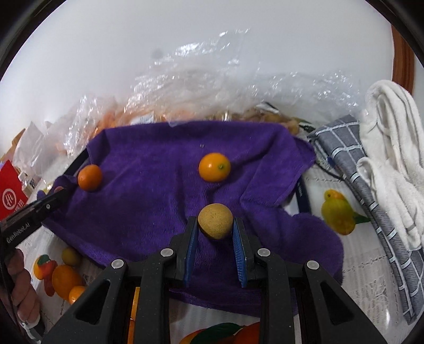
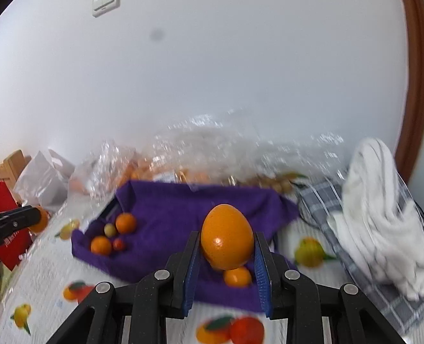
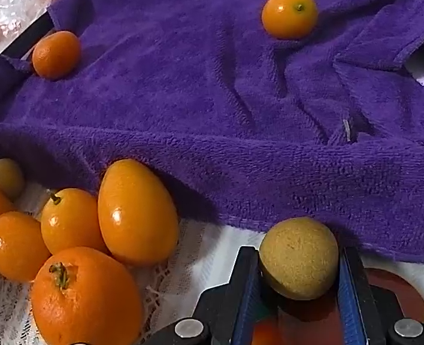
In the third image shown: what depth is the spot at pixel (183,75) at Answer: Roughly 21.5 centimeters.
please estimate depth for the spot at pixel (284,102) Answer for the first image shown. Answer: That's 18.5 centimeters.
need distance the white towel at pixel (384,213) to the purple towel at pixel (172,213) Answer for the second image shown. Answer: They're about 36.5 centimeters apart.
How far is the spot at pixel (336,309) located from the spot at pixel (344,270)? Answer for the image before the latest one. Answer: 24.3 centimeters or so.
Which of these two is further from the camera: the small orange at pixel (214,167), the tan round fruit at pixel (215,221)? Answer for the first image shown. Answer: The small orange is the more distant one.
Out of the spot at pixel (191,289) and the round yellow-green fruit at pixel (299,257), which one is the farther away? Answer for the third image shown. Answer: The spot at pixel (191,289), by depth.
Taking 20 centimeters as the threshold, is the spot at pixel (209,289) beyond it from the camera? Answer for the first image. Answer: no
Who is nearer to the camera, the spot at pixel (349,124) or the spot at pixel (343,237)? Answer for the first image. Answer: I'd say the spot at pixel (343,237).
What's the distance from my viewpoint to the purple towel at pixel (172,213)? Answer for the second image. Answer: 37.4 centimeters from the camera.
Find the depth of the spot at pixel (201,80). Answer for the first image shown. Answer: 24.5 centimeters or so.
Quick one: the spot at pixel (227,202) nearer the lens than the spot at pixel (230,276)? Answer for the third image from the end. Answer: no
